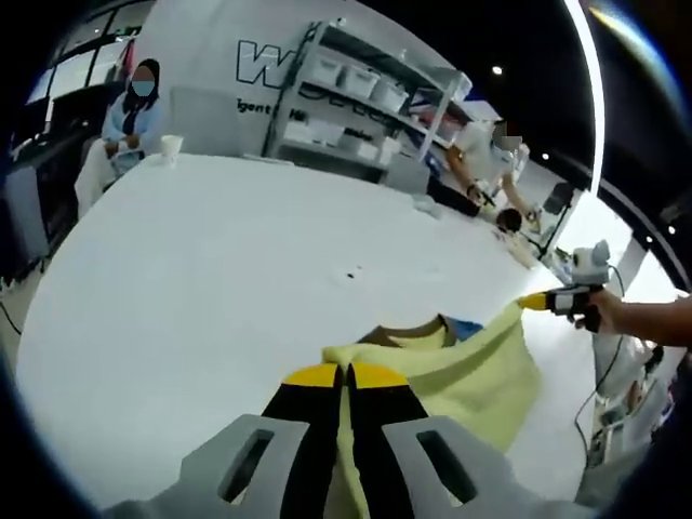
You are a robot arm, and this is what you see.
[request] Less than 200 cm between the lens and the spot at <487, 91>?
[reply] No.
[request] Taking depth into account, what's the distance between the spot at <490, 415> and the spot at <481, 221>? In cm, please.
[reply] 163.8 cm.
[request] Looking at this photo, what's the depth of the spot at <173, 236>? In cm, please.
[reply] 25.8 cm.
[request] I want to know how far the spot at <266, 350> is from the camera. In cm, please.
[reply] 19.2 cm.
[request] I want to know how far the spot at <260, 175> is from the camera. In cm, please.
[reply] 57.8 cm.
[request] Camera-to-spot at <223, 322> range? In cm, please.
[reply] 19.5 cm.
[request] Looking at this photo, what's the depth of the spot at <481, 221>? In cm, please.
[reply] 151.0 cm.
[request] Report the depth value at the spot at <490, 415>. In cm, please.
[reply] 17.6 cm.
